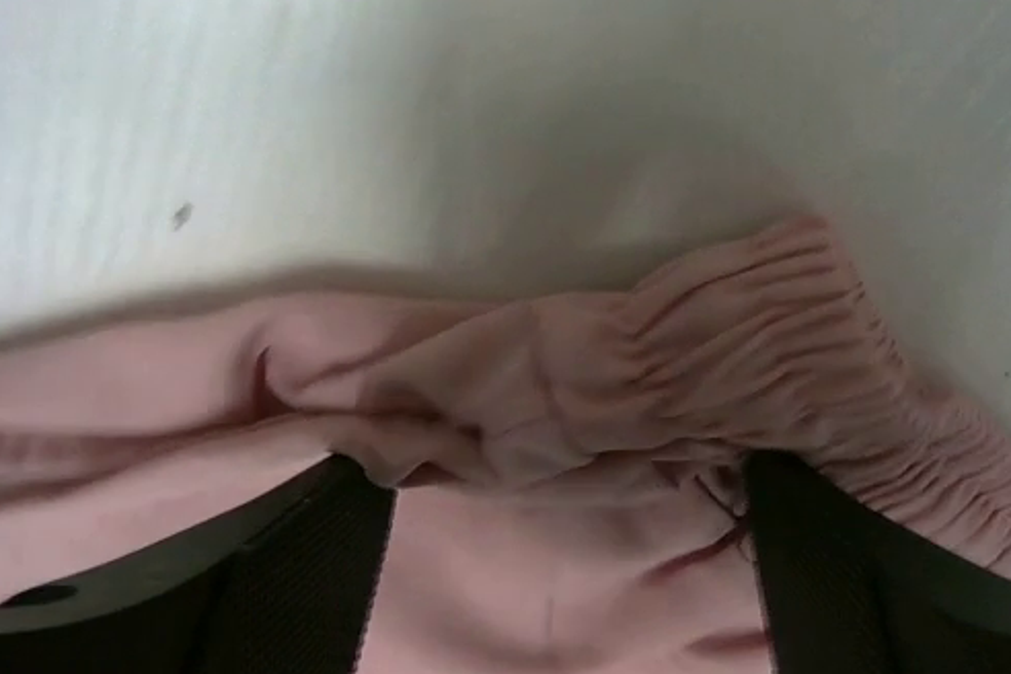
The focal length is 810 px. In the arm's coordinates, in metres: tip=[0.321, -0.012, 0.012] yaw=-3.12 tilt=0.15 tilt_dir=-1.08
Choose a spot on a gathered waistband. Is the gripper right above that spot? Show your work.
Gathered waistband: at (829, 348)
Where the gripper would land: (568, 449)
Error right in the picture ≈ 0.041 m
Error up in the picture ≈ 0.034 m
Picture right, in the arm's axes = (cos(yaw), sin(yaw)) = (cos(-3.12), sin(-3.12)) = (-1.000, -0.022)
Picture up, in the arm's axes = (-sin(yaw), cos(yaw)) = (0.022, -1.000)
Move = error right · picture right + error up · picture up = 0.041 · (-1.000, -0.022) + 0.034 · (0.022, -1.000) = (-0.040, -0.035) m
New position = tip + move = (0.321, -0.012) + (-0.040, -0.035) = (0.281, -0.047) m
Length of the move = √((-0.040)² + (-0.035)²) = 0.053 m
Lined up (within 0.02 m)? 0.053 ≥ 0.02, so no
